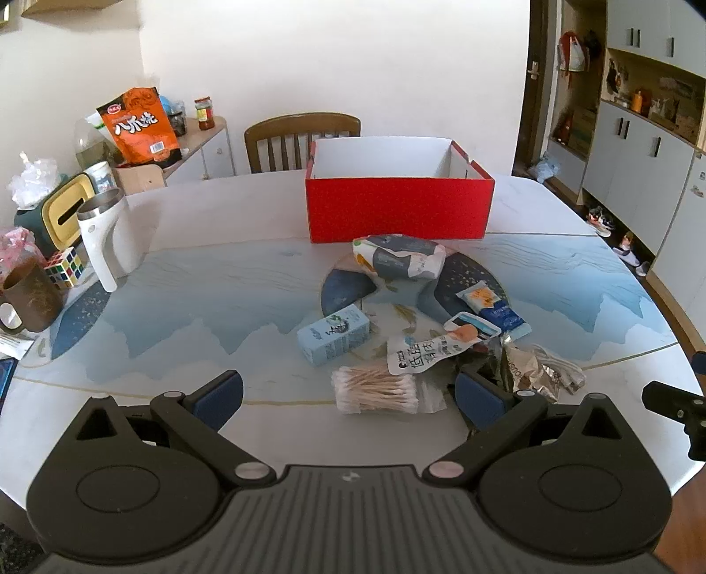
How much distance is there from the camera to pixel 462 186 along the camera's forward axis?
455mm

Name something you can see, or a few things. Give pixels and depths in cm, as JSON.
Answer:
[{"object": "red box", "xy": [399, 194], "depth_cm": 46.4}, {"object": "white snack pouch", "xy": [423, 353], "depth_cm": 31.5}, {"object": "table", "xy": [198, 273], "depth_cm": 47.2}]

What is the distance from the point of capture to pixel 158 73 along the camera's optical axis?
3.290ft

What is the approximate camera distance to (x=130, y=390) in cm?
31.4

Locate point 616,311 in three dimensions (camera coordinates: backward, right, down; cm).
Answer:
(-38.7, 40.7, 2.6)

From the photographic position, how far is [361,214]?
0.486 meters

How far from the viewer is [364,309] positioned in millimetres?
408

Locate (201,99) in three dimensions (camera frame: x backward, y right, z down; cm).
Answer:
(-106.2, -59.4, -77.8)

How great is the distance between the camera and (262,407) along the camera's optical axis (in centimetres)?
31.0

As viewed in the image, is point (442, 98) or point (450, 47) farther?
point (442, 98)

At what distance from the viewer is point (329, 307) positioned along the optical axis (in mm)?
414

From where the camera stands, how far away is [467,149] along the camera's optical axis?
1.339 meters

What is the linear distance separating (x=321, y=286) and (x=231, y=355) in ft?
0.495

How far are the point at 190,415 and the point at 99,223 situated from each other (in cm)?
48.5

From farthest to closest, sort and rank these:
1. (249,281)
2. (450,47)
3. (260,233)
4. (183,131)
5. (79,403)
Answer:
1. (183,131)
2. (450,47)
3. (260,233)
4. (249,281)
5. (79,403)

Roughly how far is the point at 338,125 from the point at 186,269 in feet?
3.169

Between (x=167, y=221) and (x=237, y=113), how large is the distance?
0.840 meters

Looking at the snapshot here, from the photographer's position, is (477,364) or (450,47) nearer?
(477,364)
